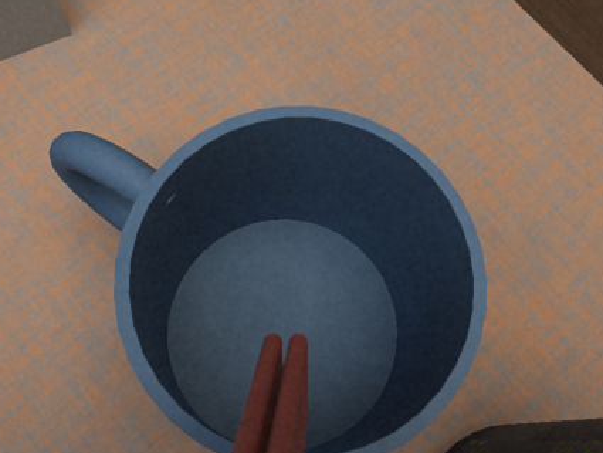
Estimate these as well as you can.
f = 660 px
At what distance from the camera does the surface at [58, 452] appear (centimeters)? No need to be exact. Just the number.
20

Say the depth of the surface at [318, 47]. Measure in centimeters. No need to be exact. Just the number.
25

What is the Euclidean distance between the surface at [95, 175] and the surface at [341, 350] (centimeters)? No need to be exact. Just the number.
10

How far back from the lens is the surface at [95, 175] (centimeters)? No need to be exact. Just the number.
16

Can you tell me whether the surface at [302, 81] or the surface at [341, 350] is closer to the camera?
surface at [341, 350]

